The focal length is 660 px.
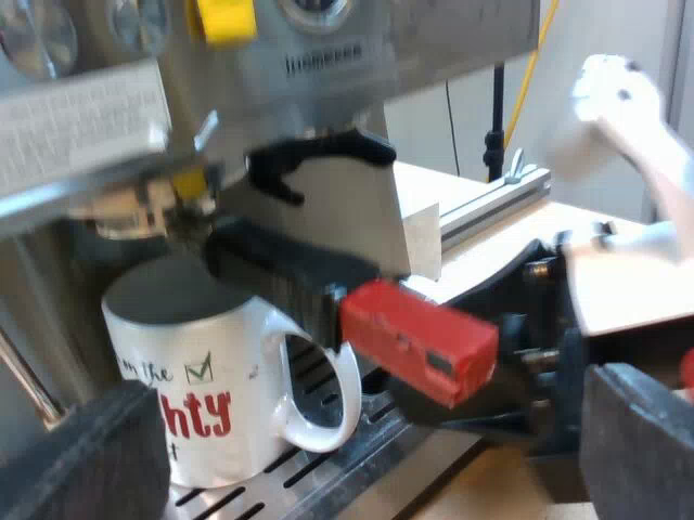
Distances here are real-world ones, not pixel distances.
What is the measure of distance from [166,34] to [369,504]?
0.24m

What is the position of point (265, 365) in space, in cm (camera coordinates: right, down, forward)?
(-4.3, 4.3, 31.3)

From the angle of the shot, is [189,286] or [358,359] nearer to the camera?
[189,286]

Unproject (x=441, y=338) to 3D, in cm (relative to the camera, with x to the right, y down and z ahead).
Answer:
(2.4, 1.7, 18.3)

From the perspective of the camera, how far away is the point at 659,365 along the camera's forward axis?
0.772ft

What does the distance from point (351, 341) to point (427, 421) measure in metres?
0.09

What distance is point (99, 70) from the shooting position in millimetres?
194

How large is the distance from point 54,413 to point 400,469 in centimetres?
17.6

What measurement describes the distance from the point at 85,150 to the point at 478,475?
290mm

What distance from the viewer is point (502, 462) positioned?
15.59 inches

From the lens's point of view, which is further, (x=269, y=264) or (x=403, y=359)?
(x=269, y=264)

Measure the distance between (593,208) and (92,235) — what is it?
134.1cm

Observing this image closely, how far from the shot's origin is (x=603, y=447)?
11.1 centimetres

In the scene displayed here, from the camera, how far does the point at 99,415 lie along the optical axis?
0.10 meters

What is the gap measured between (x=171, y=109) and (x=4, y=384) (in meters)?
0.18

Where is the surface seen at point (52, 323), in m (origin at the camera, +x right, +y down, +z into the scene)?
(-0.146, 0.023, 0.319)

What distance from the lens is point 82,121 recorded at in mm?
194

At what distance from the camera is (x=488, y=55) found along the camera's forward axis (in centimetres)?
32.3

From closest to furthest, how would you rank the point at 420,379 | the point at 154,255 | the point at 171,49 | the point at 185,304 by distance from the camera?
1. the point at 420,379
2. the point at 171,49
3. the point at 185,304
4. the point at 154,255

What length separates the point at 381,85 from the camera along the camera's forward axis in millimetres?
277

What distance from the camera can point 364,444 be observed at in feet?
1.14

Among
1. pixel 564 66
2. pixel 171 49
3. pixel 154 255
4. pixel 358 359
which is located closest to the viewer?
pixel 171 49

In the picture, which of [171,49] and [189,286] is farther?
[189,286]
